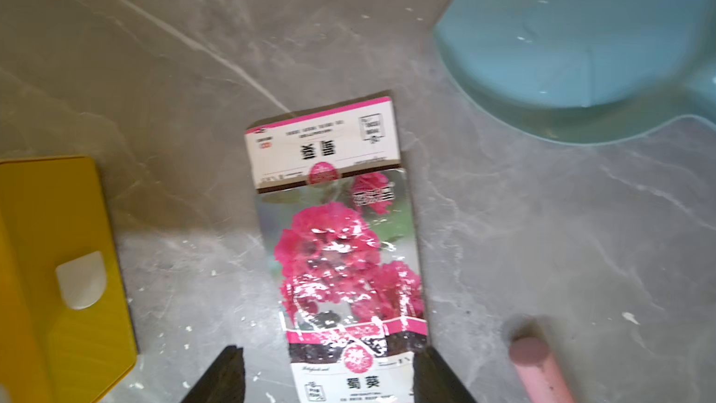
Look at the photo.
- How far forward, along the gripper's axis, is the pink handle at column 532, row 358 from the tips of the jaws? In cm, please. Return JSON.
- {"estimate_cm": 7.4}
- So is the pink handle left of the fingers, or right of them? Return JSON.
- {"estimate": "right"}
